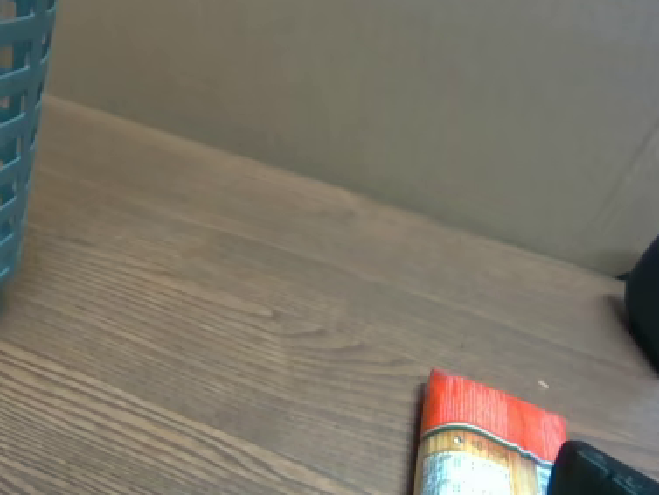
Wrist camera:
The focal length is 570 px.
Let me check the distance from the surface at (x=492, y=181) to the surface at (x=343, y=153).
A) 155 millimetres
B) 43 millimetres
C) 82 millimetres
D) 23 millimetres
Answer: A
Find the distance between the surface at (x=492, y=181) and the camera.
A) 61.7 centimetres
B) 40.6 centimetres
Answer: A
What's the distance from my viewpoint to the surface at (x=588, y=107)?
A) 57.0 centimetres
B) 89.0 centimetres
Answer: A
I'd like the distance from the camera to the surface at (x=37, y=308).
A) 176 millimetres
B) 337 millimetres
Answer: B
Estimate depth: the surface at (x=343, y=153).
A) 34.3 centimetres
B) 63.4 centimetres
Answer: B
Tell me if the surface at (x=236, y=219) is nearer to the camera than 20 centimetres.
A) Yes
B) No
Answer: B
